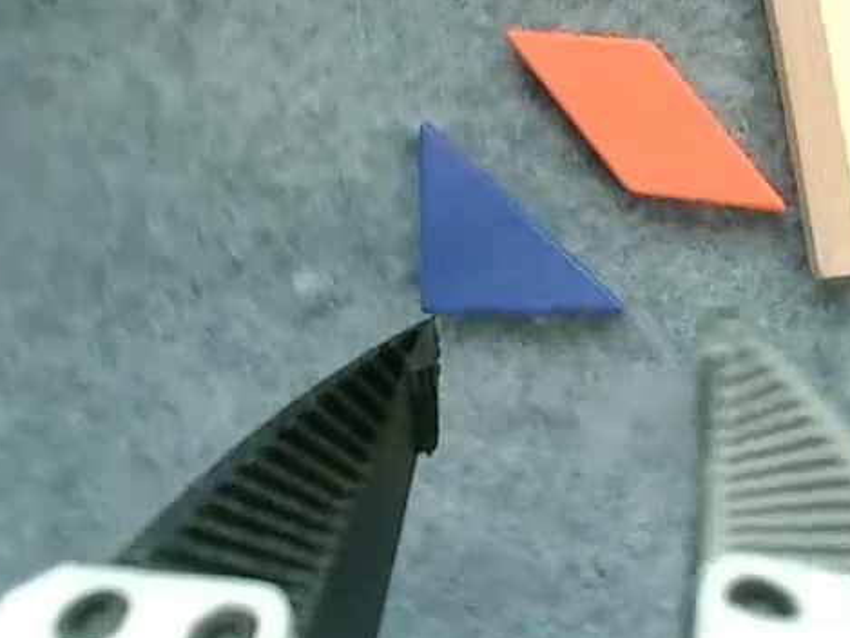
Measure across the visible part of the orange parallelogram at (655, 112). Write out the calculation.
True size ≈ 2.4 cm
Endpoints: (601, 156), (688, 86)
Size in pixels = √((688 - 601)² + (156 - 86)²) = 112 px
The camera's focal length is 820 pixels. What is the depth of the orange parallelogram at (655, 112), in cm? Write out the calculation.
Depth = focal length · true size / size in pixels = 820 · 2.4 / 112 = 17.6 cm
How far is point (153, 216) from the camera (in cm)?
21.2
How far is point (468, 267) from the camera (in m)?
0.19
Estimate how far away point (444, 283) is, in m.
0.19
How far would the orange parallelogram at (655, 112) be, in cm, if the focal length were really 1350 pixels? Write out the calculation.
Depth = focal length · true size / size in pixels = 1350 · 2.4 / 112 = 28.9 cm
